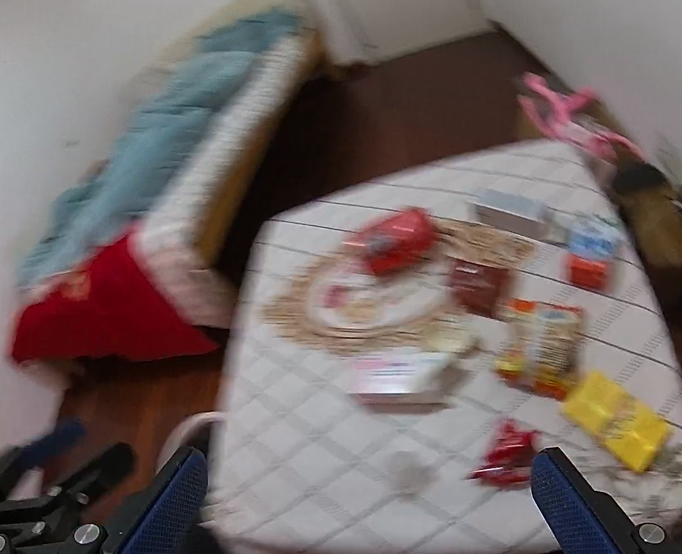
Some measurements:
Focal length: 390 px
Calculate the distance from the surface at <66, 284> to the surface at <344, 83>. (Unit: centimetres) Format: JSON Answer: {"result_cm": 208.2}
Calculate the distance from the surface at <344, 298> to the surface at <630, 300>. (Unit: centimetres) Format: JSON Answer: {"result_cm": 36.7}
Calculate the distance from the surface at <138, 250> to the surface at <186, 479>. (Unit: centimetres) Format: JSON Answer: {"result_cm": 101.1}
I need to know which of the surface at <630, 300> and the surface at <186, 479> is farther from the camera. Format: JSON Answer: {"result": "surface at <630, 300>"}
